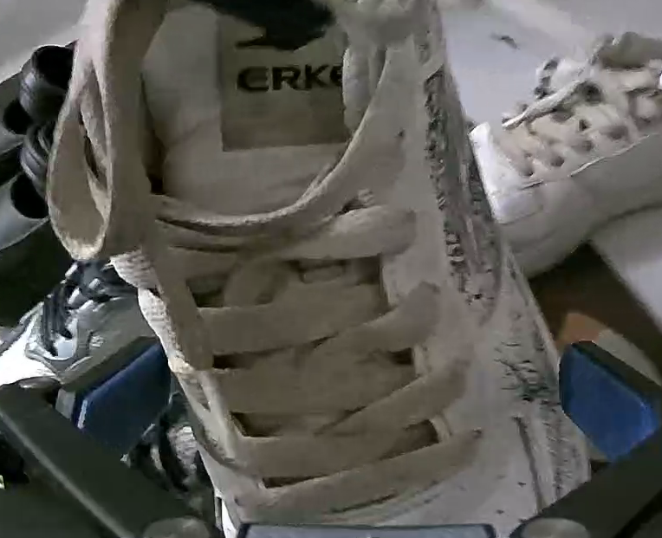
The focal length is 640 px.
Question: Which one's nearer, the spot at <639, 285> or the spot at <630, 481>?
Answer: The spot at <630, 481>, by the look of it.

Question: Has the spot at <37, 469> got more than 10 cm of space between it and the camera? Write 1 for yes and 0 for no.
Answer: 0

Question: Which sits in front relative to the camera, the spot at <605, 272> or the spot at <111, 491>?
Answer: Going with the spot at <111, 491>.

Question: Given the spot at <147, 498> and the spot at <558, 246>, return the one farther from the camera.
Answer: The spot at <558, 246> is farther.

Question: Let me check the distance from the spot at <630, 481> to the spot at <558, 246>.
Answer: Somewhere around 32.7 cm.

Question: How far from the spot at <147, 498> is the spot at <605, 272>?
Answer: It comes to 36.8 cm.

